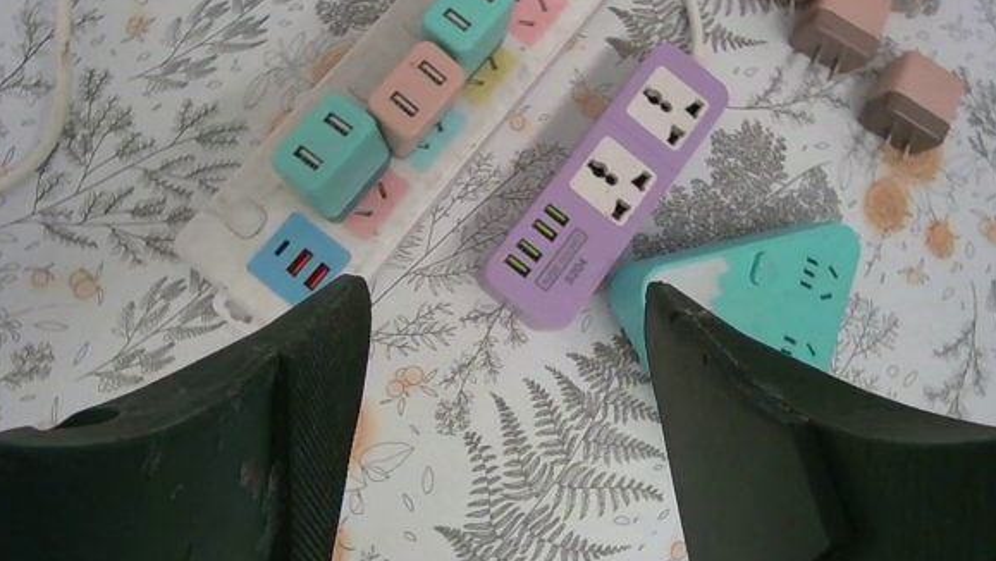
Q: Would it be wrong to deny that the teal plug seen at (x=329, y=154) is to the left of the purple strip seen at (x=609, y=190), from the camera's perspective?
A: yes
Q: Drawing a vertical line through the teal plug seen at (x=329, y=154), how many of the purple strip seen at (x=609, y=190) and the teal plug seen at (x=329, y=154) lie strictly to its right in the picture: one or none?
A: one
